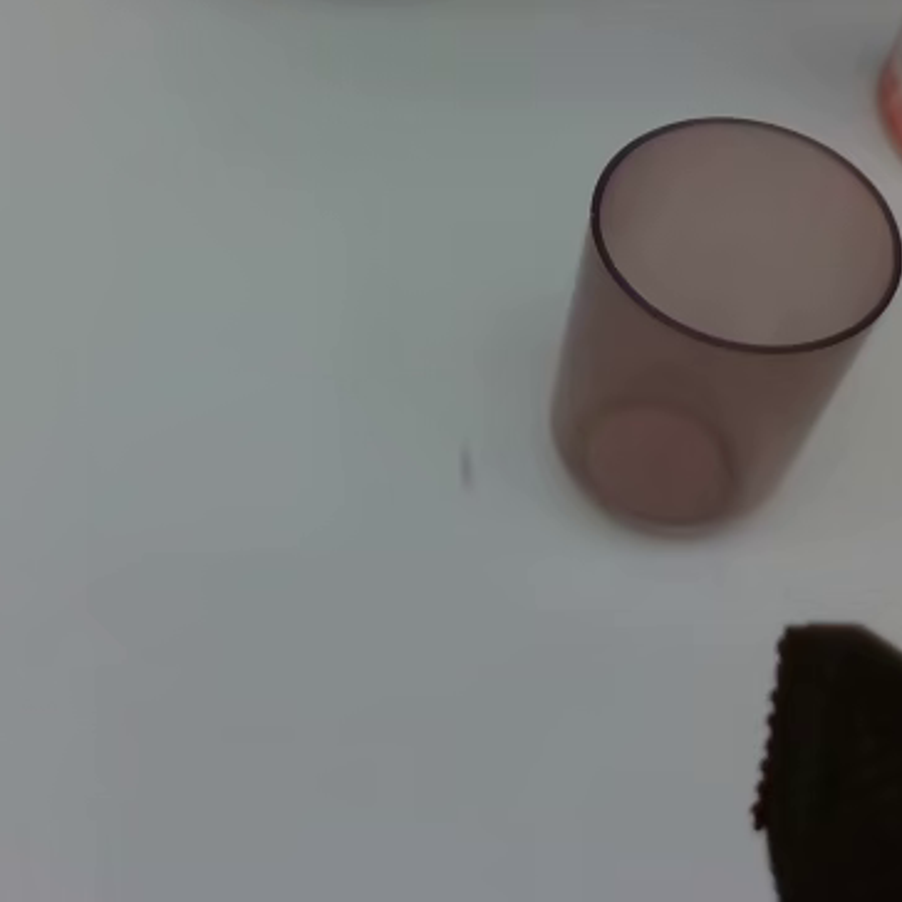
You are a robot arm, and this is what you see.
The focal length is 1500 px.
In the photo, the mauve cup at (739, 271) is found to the right of the gripper.
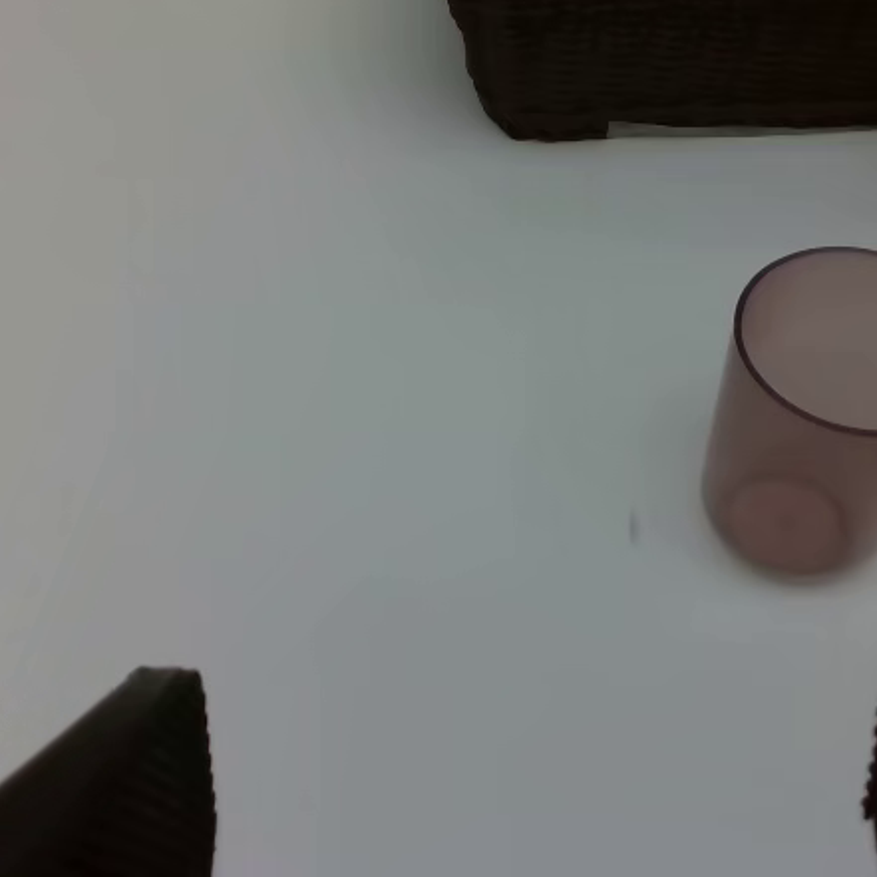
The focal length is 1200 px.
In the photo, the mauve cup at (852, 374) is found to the right of the gripper.
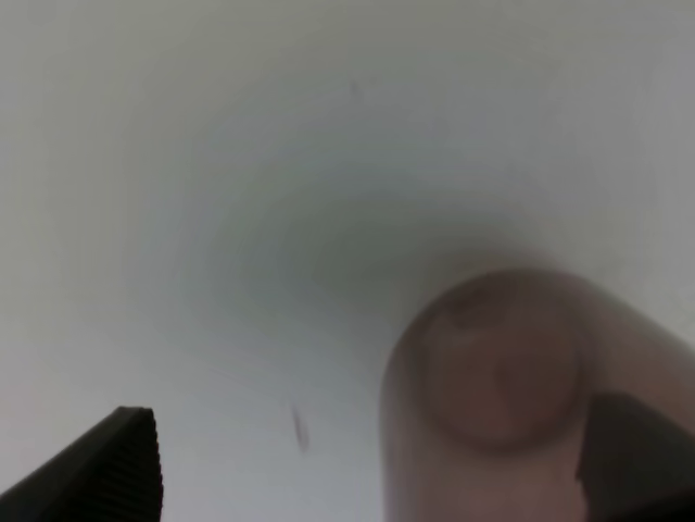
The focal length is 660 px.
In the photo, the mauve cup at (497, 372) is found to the right of the gripper.
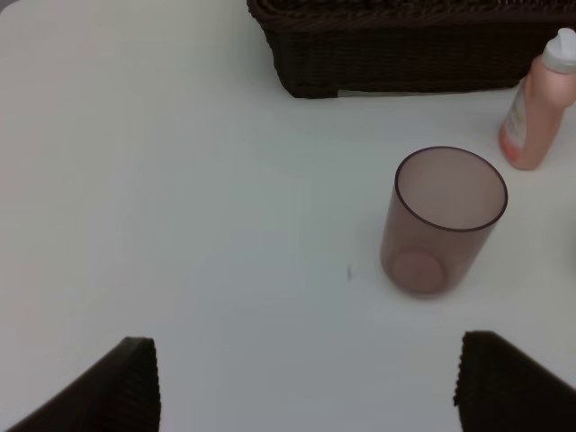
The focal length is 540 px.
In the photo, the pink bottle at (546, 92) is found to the right of the gripper.
